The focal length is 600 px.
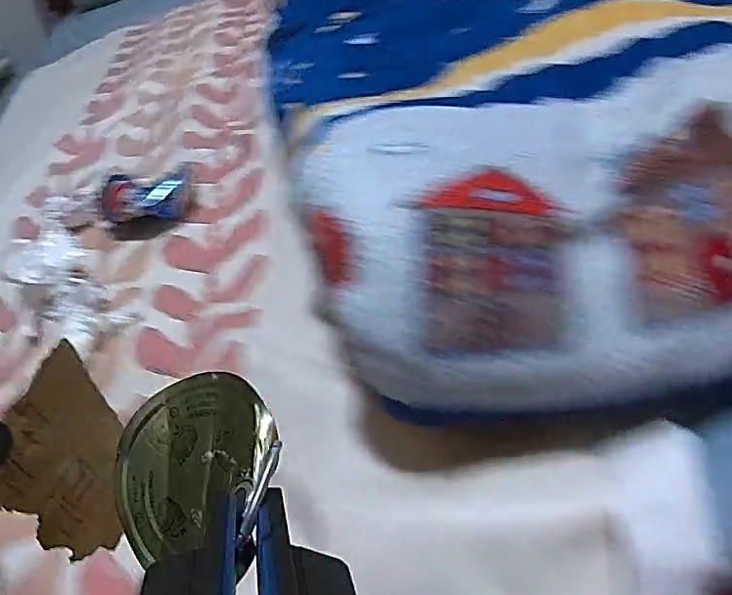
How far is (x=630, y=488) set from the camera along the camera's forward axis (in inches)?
9.49

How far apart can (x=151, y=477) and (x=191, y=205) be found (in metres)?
0.50

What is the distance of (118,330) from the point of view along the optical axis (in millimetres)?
467

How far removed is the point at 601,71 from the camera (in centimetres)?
34.0

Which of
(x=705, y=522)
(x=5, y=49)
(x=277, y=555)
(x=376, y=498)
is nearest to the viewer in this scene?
(x=277, y=555)

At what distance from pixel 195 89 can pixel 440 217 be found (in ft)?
2.16

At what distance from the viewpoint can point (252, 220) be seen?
1.780ft

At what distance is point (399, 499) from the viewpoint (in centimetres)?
27.2

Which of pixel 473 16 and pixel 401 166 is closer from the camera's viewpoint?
pixel 401 166

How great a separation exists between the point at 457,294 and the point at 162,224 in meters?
0.41

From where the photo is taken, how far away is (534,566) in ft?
0.77

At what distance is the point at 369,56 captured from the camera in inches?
20.29

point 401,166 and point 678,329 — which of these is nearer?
point 678,329

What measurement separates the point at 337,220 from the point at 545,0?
34.0 centimetres

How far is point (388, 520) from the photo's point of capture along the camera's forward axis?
0.872ft

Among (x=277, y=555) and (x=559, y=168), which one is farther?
(x=559, y=168)

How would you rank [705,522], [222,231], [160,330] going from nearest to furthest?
[705,522]
[160,330]
[222,231]

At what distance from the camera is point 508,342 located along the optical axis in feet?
0.82

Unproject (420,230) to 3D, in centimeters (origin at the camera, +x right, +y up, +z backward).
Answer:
(2.4, 2.9, -26.7)

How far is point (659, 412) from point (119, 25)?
1.39m

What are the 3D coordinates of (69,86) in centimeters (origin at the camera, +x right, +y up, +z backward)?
(-55.5, 43.1, -104.0)

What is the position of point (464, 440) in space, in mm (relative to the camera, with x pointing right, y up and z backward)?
(49, -67, -286)

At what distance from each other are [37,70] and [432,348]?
139.0 centimetres
